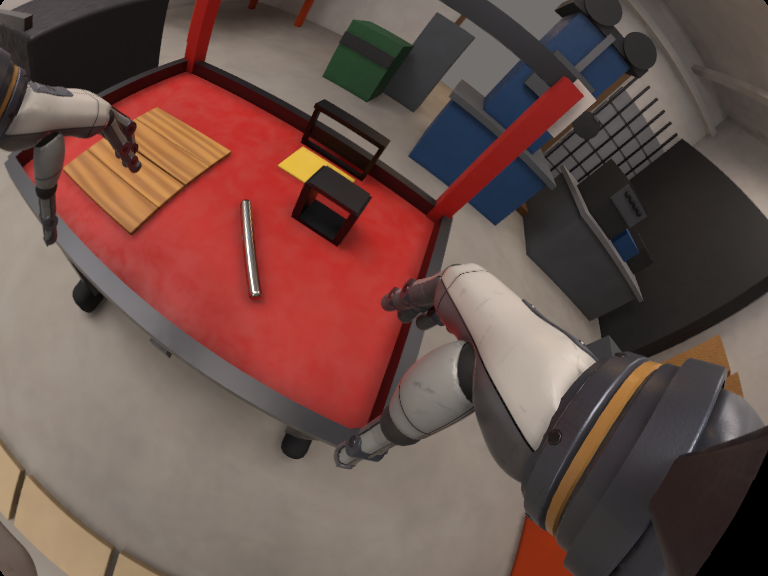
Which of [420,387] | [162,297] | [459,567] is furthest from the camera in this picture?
[459,567]

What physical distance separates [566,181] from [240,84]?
10.737ft

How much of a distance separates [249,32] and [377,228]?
4018 millimetres

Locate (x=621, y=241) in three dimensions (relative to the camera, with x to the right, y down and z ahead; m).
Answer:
(2.603, -0.510, 2.367)

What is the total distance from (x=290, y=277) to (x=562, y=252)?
117.06 inches

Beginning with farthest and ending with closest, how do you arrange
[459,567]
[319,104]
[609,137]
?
[609,137] → [459,567] → [319,104]

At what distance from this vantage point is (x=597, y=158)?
3.894m

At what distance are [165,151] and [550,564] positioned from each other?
95.01 inches

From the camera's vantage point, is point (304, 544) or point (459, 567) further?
point (459, 567)

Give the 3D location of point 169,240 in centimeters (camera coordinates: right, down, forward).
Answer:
(-35.3, -7.8, 37.7)

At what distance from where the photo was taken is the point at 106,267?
0.270 m

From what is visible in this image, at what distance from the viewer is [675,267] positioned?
95.68 inches

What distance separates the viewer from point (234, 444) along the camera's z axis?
880 millimetres

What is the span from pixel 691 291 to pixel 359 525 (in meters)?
4.191

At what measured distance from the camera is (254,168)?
53.1 cm

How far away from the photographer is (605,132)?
3482mm

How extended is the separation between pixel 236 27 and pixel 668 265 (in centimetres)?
665.6

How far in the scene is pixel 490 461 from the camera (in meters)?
1.417

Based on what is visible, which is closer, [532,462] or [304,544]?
[532,462]

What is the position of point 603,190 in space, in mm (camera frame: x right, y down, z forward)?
(2228, -989, 2204)

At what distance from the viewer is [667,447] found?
0.027m

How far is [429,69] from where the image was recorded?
261.9 cm

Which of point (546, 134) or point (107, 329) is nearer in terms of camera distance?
point (107, 329)
